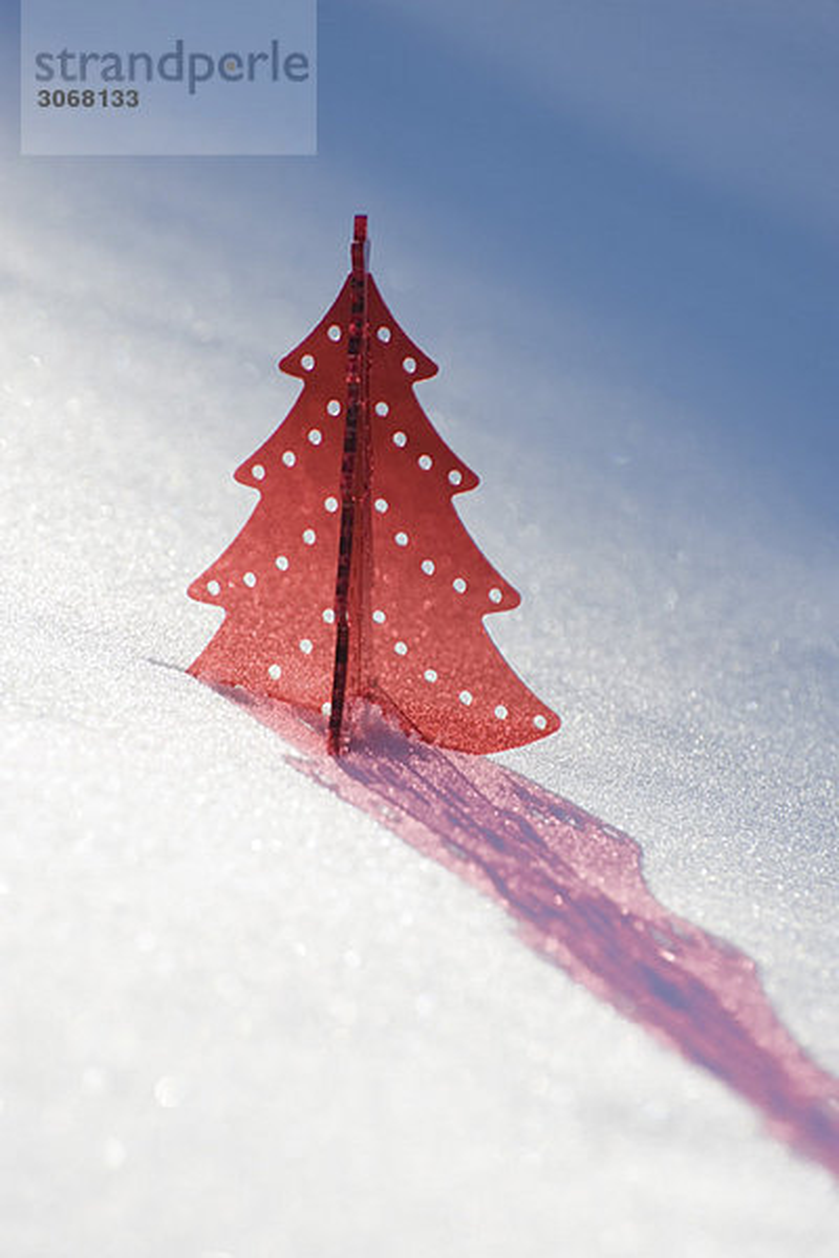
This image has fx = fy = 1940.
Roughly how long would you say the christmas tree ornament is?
10.0 centimeters
